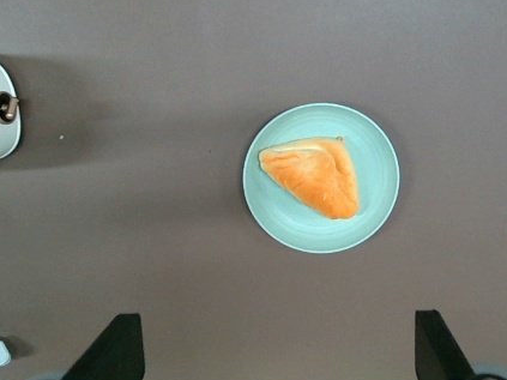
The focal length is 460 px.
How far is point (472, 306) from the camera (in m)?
0.658
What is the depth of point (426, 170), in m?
0.614
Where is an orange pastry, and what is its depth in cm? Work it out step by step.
Location: (313, 169)
Endpoints: (283, 188), (354, 172)
Size in pixels = sqrt((354 - 283)**2 + (188 - 172)**2) = 73 px
Physical size ~ 9.1 cm
Distance = focal length * physical size / size in pixels = 460 * 9.1 / 73 = 57.3 cm
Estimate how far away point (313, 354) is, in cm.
67.2
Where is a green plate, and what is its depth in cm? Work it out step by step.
Location: (289, 221)
Endpoints: (243, 178), (398, 178)
Size in pixels = 398 - 243 = 155 px
Physical size ~ 20.0 cm
Distance = focal length * physical size / size in pixels = 460 * 20.0 / 155 = 59.4 cm
